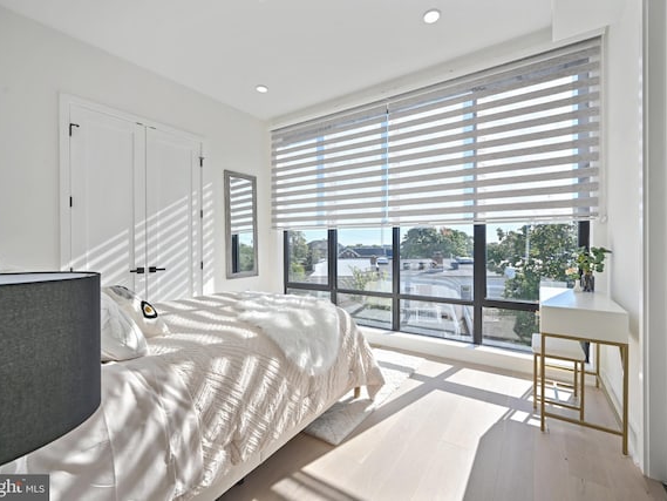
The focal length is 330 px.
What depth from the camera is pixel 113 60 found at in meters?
3.02

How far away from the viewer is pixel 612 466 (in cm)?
166

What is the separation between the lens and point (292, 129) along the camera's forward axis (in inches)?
171

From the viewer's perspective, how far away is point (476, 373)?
2.85m

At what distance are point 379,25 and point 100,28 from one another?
2.20 metres

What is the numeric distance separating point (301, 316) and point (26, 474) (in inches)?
51.3

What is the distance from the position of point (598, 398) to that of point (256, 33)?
3.86 m

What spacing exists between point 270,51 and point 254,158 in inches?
64.8

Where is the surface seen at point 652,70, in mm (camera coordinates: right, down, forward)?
(1541, -866, 1547)

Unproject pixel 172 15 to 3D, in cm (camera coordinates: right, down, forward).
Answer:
(-120, -176, 252)

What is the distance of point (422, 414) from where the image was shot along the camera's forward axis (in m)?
2.23

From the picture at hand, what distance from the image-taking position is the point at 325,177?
407 cm

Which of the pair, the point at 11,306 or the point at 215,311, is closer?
the point at 11,306

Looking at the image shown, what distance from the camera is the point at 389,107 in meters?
3.55

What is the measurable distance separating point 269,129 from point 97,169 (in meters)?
2.19

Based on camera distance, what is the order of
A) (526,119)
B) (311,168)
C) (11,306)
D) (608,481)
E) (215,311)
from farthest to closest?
1. (311,168)
2. (526,119)
3. (215,311)
4. (608,481)
5. (11,306)

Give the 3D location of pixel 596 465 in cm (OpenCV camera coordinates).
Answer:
(137, 112, 168)

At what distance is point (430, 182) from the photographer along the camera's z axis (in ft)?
10.8

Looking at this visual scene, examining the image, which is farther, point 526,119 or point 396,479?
point 526,119

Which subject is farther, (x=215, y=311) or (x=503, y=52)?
(x=503, y=52)

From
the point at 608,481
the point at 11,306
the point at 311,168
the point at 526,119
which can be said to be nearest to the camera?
the point at 11,306

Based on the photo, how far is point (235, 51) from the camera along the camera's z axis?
9.69 feet

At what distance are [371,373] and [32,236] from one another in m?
2.72
